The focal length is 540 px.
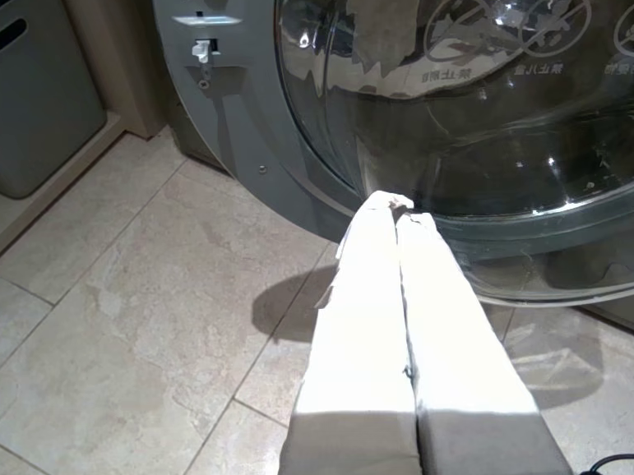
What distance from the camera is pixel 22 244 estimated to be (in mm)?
971

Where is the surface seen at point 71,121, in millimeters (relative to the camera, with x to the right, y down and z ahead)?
(-436, -208, 984)

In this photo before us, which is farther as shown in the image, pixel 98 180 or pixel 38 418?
pixel 98 180

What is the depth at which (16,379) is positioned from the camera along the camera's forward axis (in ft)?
2.748

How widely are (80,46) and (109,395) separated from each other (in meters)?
0.584

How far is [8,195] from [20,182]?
0.051 m

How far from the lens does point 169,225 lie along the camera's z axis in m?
0.980

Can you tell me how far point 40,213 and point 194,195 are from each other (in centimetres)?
27.9

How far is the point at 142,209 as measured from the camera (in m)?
1.000

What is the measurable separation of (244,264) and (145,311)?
17.9cm

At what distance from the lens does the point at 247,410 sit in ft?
2.618

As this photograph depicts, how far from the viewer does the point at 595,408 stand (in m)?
0.787

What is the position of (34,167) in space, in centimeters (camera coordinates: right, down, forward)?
(-49.3, -12.3, 96.4)

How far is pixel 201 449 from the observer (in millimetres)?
768

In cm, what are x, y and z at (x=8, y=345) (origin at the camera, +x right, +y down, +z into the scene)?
(-48.7, 17.1, 86.8)

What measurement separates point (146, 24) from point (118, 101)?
0.660 feet

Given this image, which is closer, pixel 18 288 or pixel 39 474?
pixel 39 474

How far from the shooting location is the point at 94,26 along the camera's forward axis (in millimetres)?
888

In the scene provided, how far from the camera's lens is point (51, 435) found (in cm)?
78.9

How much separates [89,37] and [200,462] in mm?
697
